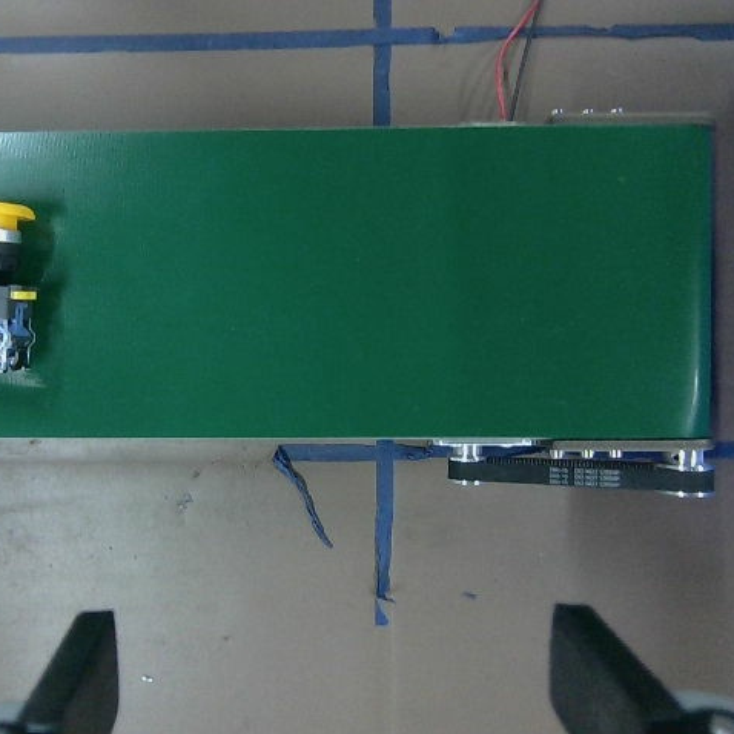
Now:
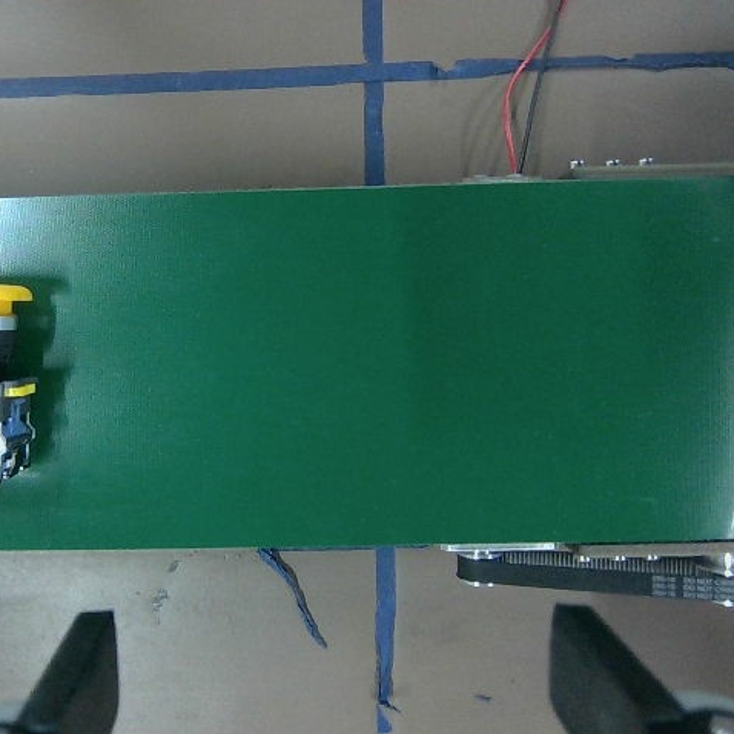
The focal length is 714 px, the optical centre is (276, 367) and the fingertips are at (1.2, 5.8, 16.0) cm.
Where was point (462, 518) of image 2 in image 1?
[454, 415]
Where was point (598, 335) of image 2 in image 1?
[577, 255]
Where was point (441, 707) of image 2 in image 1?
[432, 602]
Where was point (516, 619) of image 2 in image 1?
[499, 523]
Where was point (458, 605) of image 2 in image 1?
[448, 511]
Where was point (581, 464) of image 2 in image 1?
[558, 370]
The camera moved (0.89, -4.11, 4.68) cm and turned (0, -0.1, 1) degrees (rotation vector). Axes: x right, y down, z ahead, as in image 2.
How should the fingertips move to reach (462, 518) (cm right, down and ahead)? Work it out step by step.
In image 1: (454, 415)
Lens distortion: small
With the camera's turn undone = (454, 415) rotated by (0, 0.1, -1) degrees = (456, 412)
Shift in y = 412 - 518 = -106 px
Pixels from centre = 412 - 367 = 45 px
Depth = (focal length · move down - pixels from centre · move ahead) / shift = (714 · (-4.11) - 45 · 4.68) / (-106) = (-2934.54 - 210.6) / (-106) = -3145.14 / (-106) = 29.7 cm
Right of the camera = (x - centre x) · depth / focal length = (462 - 276) · 29.7 / 714 = 7.7 cm
Down from the camera = (y - centre y) · depth / focal length = (518 - 367) · 29.7 / 714 = 6.3 cm
From the fingertips = (right, down, depth) - fingertips = (7.7, 6.3, 29.7) - (1.2, 5.8, 16.0) = (6.5, 0.5, 13.7) cm
Would the fingertips close on that exact spot? no
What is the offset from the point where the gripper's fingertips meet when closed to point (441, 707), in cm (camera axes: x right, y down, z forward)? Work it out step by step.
In image 1: (432, 602)
Lens distortion: small
With the camera's turn undone = (432, 602) rotated by (0, 0.1, -1) degrees = (437, 599)
Shift in y = 599 - 707 = -108 px
Pixels from centre = 599 - 367 = 232 px
Depth = (focal length · move down - pixels from centre · move ahead) / shift = (714 · (-4.11) - 232 · 4.68) / (-108) = (-2934.54 - 1085.76) / (-108) = -4020.3 / (-108) = 37.2 cm
Right of the camera = (x - centre x) · depth / focal length = (441 - 276) · 37.2 / 714 = 8.6 cm
Down from the camera = (y - centre y) · depth / focal length = (707 - 367) · 37.2 / 714 = 17.7 cm
From the fingertips = (right, down, depth) - fingertips = (8.6, 17.7, 37.2) - (1.2, 5.8, 16.0) = (7.4, 11.9, 21.2) cm
Would the fingertips close on that exact spot? no
